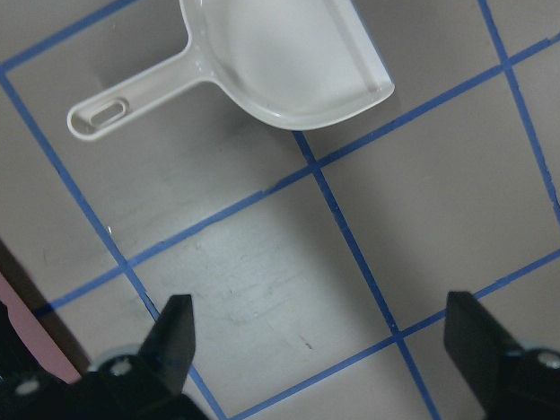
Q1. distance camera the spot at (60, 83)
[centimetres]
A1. Roughly 45.0 cm.

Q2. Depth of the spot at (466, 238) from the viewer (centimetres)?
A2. About 48.6 cm.

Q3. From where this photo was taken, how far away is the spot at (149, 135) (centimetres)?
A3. About 45.9 cm from the camera.

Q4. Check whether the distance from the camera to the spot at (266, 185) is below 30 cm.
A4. No.

